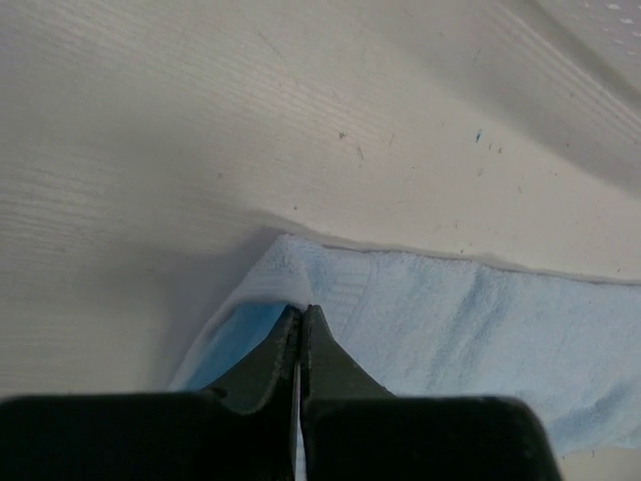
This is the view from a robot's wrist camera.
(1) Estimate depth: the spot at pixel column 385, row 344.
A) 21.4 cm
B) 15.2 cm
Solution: A) 21.4 cm
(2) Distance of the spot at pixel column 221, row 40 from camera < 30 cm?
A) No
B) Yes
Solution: B) Yes
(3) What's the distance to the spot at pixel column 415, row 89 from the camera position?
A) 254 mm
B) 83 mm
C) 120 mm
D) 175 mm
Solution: D) 175 mm
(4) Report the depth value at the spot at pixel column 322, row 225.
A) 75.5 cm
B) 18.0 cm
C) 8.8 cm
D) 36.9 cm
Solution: B) 18.0 cm
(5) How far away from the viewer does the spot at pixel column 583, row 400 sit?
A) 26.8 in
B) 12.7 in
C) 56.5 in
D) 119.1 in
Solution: B) 12.7 in
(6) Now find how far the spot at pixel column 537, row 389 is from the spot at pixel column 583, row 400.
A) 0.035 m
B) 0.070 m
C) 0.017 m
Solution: B) 0.070 m
